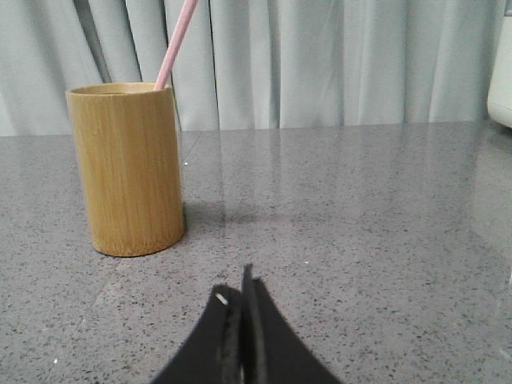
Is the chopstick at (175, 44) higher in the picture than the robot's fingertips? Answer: Yes
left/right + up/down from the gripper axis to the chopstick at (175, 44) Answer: Left: 1.8 inches, then up: 2.6 inches
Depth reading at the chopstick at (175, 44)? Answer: 12.2 inches
